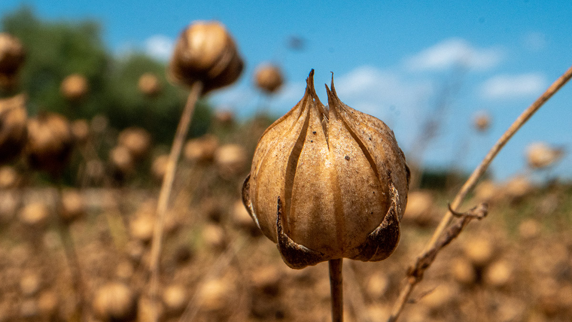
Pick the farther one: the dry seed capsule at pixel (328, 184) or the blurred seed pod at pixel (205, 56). The blurred seed pod
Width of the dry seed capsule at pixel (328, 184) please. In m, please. 0.009 m
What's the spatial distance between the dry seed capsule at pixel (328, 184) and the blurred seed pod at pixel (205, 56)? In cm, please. 3.3 cm
